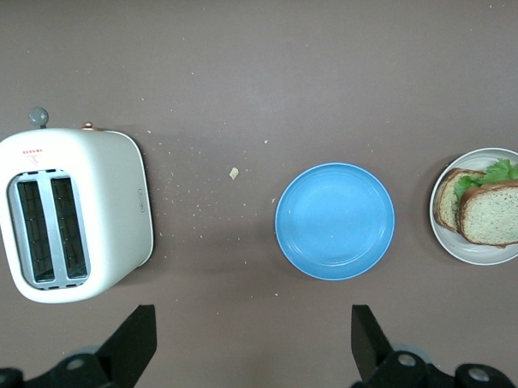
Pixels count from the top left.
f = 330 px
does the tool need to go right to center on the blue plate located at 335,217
yes
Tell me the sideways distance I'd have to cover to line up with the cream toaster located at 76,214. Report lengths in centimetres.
It's 24.7 centimetres left.
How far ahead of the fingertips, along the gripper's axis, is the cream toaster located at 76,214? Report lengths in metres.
0.260 metres along the approach axis.
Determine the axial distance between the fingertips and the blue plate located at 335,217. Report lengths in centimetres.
Still 39.9 centimetres.
